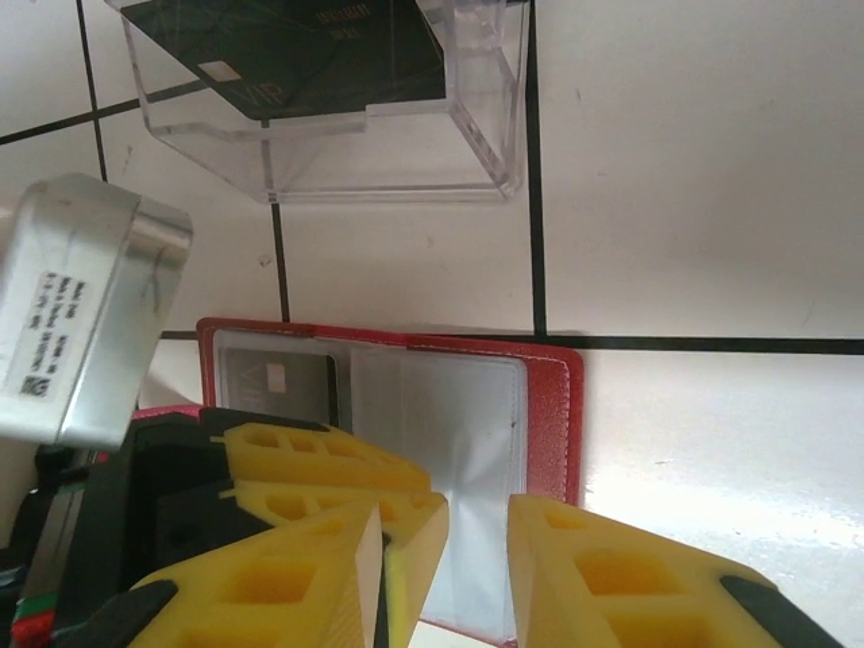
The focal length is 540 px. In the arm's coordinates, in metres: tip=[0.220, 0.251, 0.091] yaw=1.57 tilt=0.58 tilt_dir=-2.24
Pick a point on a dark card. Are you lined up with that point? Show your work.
Dark card: pixel (284, 60)
Where the gripper would land: (559, 414)
Gap right in the image ~ -0.070 m
Gap up in the image ~ 0.106 m
Image right, in the arm's axes = (cos(yaw), sin(yaw)) = (cos(1.57), sin(1.57)) = (0.001, 1.000)
Image up, in the arm's axes = (-sin(yaw), cos(yaw)) = (-1.000, 0.001)
Move = gap right * image right + gap up * image up = -0.070 * (0.001, 1.000) + 0.106 * (-1.000, 0.001) = (-0.106, -0.070) m
New position = tip + move = (0.220, 0.251) + (-0.106, -0.070) = (0.114, 0.181) m
Distance to move = sqrt((-0.106)**2 + (-0.070)**2) = 0.127 m
Lined up (within 0.02 m)? 0.127 >= 0.02, so no
